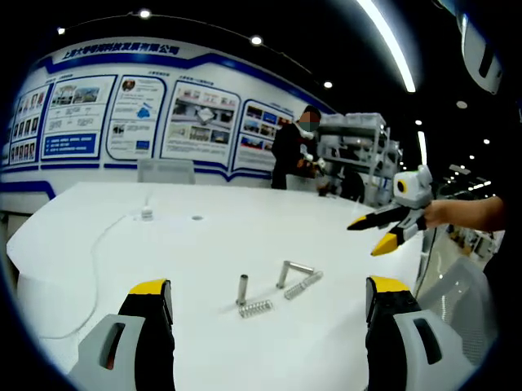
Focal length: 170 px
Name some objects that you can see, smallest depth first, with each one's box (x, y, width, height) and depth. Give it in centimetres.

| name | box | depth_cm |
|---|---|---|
| silver metal pin | [236, 275, 12, 31] | 23.0 |
| metal spring | [238, 301, 35, 18] | 23.2 |
| metal spring | [284, 282, 23, 18] | 28.0 |
| silver metal pin | [276, 261, 14, 28] | 28.9 |
| metal spring | [302, 271, 21, 17] | 34.0 |
| silver metal pin | [290, 261, 24, 14] | 35.4 |
| grey mesh chair | [138, 159, 57, 25] | 89.6 |
| grey mesh chair | [285, 174, 32, 18] | 159.2 |
| wall display panel | [161, 81, 79, 86] | 196.0 |
| metal storage rack | [317, 124, 85, 80] | 198.9 |
| wall display panel | [233, 100, 60, 71] | 244.5 |

